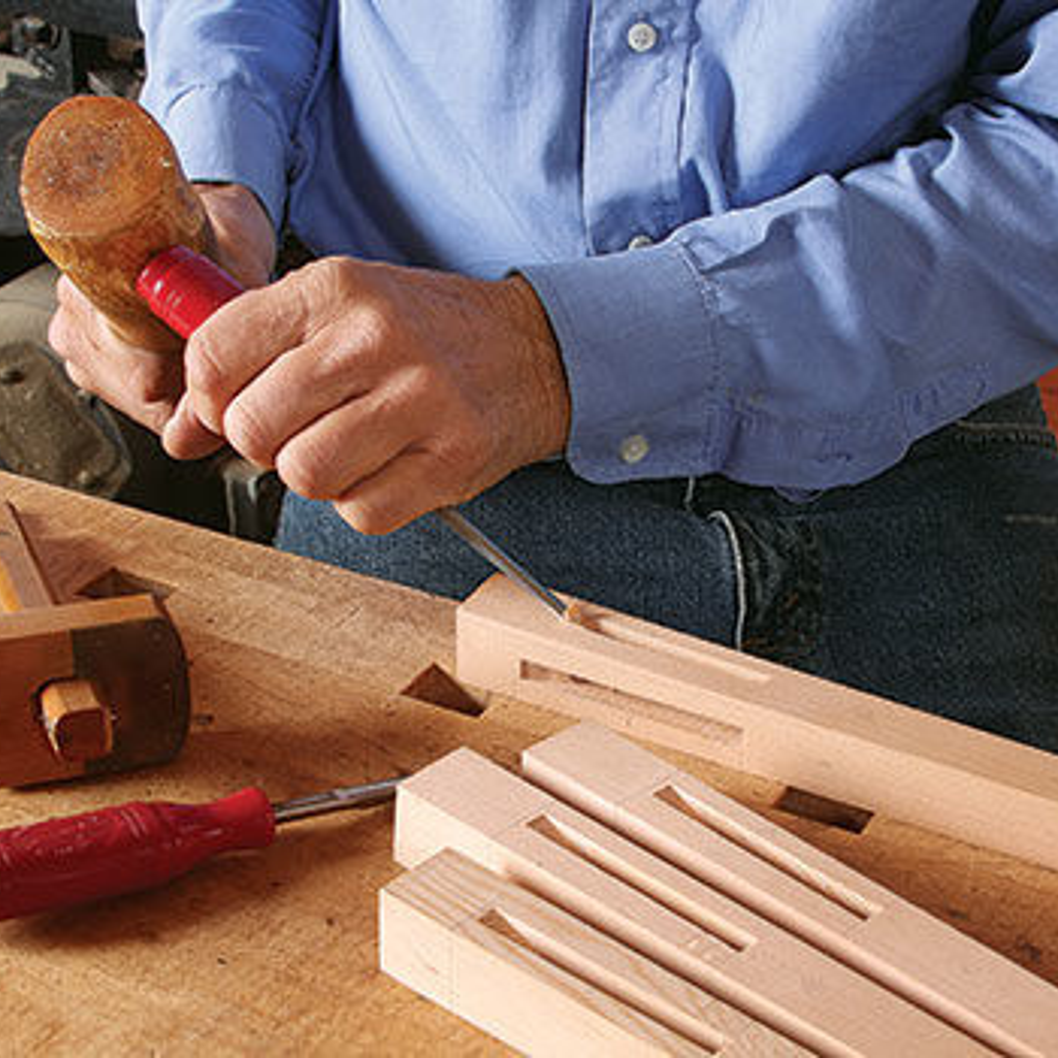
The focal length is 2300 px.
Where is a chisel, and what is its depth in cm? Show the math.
Location: (216, 288)
Edge pixels: (149, 261), (566, 618)
Apparent size = √((566 - 149)² + (618 - 261)²) = 549 px
Physical size ≈ 23.3 cm
Depth = focal length × physical size / apparent size = 2300 × 23.3 / 549 = 97.6 cm
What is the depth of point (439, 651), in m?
1.08
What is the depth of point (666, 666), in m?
1.02
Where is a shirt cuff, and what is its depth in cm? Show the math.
Location: (636, 364)
Edge pixels: (609, 255), (666, 476)
Apparent size = √((666 - 609)² + (476 - 255)²) = 228 px
Physical size ≈ 10.9 cm
Depth = focal length × physical size / apparent size = 2300 × 10.9 / 228 = 110.0 cm
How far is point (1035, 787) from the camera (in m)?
0.96
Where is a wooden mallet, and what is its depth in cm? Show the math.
Location: (110, 207)
Edge pixels: (74, 98), (158, 349)
Apparent size = √((158 - 74)² + (349 - 98)²) = 265 px
Physical size ≈ 11.0 cm
Depth = focal length × physical size / apparent size = 2300 × 11.0 / 265 = 95.5 cm
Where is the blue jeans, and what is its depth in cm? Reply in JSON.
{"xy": [841, 581], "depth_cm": 125.7}
